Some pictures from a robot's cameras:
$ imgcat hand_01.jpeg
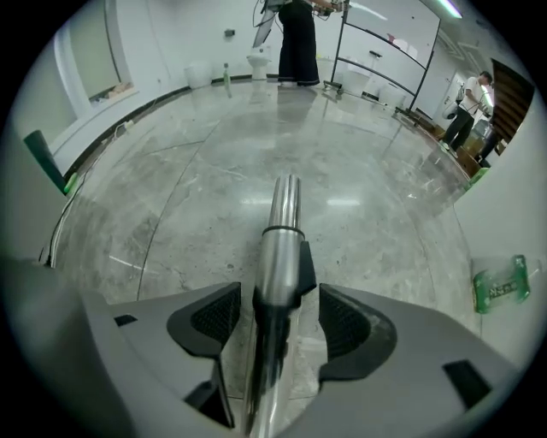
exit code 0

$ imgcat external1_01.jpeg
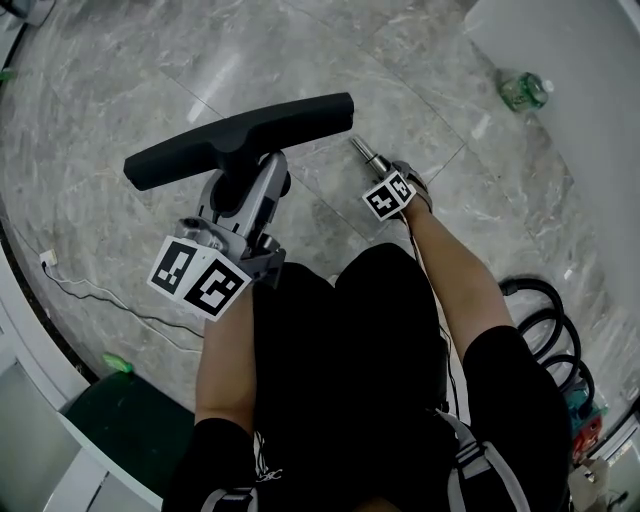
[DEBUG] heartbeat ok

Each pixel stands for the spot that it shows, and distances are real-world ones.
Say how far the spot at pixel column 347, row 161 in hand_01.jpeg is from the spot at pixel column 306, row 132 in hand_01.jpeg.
Roughly 14.7 cm in a straight line.
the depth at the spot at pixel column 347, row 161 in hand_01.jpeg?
Approximately 26.6 cm.
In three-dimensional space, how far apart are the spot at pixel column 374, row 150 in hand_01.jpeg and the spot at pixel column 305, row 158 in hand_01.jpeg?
They're about 23.9 cm apart.
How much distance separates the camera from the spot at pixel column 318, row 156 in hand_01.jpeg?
Its depth is about 26.9 cm.
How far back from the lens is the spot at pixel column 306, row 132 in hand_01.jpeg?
It's about 31.8 cm away.
